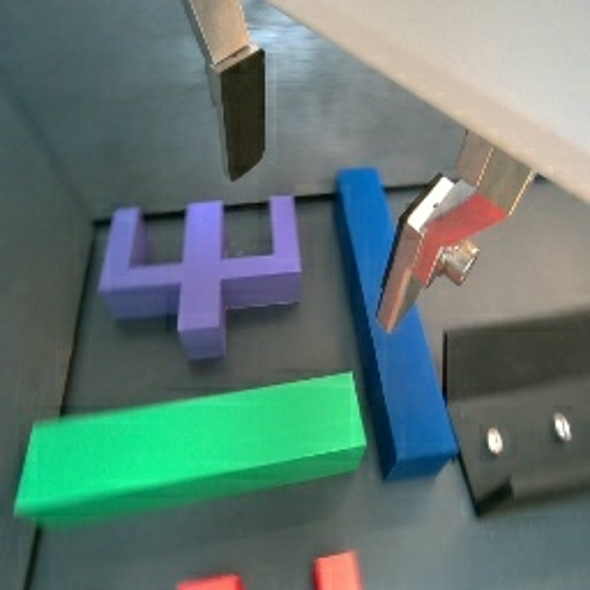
Where along the depth axis is pixel [367, 432], counting from the camera?
Answer:
10.0 in
Where along the depth axis is pixel [314, 125], counting from the camera?
Answer:
13.6 in
Where along the depth axis is pixel [524, 360], counting from the camera?
Answer:
10.1 in
Where along the depth axis is pixel [323, 79], counting from the camera?
Answer:
13.4 in
Where along the depth axis is pixel [286, 353], counting from the camera?
Answer:
11.1 in
Where along the depth axis is pixel [572, 390], counting from the camera?
Answer:
10.3 in
Pixel [307, 565] is how far from the camera?
Answer:
8.5 in
How far would I have to move to get from pixel [314, 125] to pixel [323, 79] in a straight line?
Answer:
1.3 in
